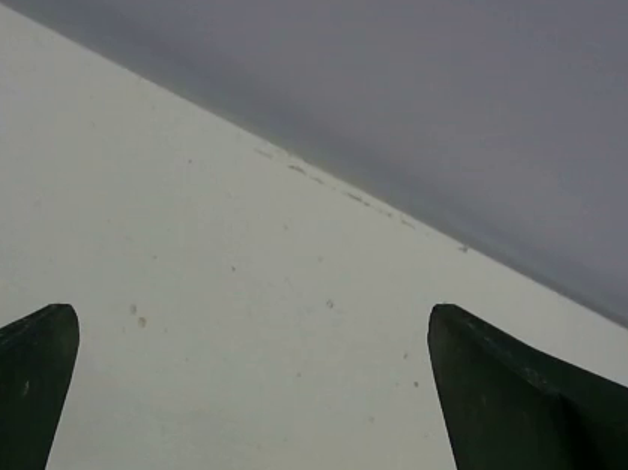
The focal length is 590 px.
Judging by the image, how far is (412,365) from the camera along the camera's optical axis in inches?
21.43

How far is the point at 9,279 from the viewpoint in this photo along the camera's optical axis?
370 mm

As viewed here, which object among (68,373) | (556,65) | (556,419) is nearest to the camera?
(556,419)

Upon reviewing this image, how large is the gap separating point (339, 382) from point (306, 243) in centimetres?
13.4

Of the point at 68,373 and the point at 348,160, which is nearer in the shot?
the point at 68,373

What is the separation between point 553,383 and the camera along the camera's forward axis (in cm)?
9.1

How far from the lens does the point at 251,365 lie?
443 millimetres

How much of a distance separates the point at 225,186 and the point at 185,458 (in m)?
0.24

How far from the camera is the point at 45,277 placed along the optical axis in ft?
1.26

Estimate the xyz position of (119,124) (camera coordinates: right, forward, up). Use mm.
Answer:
(-168, 494, 94)

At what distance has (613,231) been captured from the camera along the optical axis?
2.363 ft

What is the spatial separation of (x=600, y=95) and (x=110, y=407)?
1.713 ft

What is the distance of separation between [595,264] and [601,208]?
10.1 centimetres

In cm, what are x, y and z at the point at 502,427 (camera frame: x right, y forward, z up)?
(3.3, 10.2, -3.3)

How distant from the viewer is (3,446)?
0.351 feet

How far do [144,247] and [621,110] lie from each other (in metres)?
0.48

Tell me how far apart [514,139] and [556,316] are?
24.7 centimetres

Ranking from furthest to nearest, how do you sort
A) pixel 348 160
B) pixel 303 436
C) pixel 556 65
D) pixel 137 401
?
pixel 348 160, pixel 556 65, pixel 303 436, pixel 137 401

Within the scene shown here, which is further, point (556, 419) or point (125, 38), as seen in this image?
point (125, 38)

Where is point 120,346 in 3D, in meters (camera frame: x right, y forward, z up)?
(-0.132, 0.390, -0.076)

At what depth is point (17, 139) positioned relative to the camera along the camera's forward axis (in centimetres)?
42.7

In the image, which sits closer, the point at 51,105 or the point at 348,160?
the point at 51,105

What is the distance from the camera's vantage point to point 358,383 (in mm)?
496
